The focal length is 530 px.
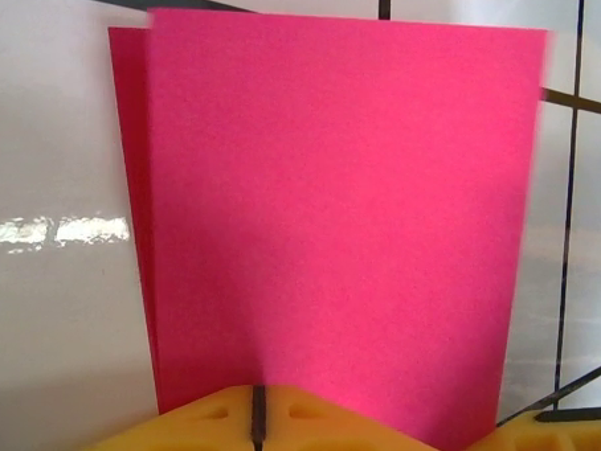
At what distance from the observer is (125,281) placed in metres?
0.077

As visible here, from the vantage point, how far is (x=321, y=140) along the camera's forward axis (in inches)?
3.47

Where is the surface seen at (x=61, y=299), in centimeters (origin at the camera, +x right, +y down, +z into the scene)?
(-3.4, 1.0, 7.1)

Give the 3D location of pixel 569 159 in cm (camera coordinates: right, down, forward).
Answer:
(8.9, -2.2, 18.1)

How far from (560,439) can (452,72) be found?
9.7 centimetres

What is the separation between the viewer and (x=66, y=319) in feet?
0.235

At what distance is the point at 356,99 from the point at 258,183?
0.023m

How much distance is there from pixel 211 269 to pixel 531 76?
7.8 cm

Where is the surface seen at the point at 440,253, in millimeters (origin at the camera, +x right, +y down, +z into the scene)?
(28, 6, 110)

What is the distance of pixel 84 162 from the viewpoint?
71 millimetres

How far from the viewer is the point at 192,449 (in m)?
0.070

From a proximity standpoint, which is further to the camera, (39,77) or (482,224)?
(482,224)

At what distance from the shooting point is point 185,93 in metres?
0.076

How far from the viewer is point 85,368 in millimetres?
74

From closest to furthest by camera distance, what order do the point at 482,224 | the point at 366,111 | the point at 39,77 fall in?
the point at 39,77, the point at 366,111, the point at 482,224

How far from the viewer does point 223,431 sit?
72 mm

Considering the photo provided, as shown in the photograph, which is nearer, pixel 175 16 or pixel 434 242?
pixel 175 16

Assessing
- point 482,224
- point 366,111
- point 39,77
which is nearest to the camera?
point 39,77

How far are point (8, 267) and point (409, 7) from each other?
98 millimetres

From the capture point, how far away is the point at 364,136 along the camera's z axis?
93mm

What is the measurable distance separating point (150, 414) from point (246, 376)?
0.056ft

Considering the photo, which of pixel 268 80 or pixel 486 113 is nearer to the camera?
pixel 268 80

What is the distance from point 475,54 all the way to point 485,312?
5.7 cm
